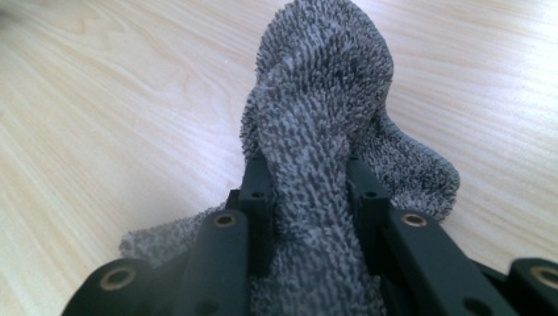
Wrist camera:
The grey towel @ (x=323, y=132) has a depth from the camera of 82 mm.
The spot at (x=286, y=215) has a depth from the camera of 75 mm.
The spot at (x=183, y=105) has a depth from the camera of 187 mm.
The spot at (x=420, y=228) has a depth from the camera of 67 mm.
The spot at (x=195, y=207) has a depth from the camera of 148 mm.
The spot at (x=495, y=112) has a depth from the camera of 165 mm.
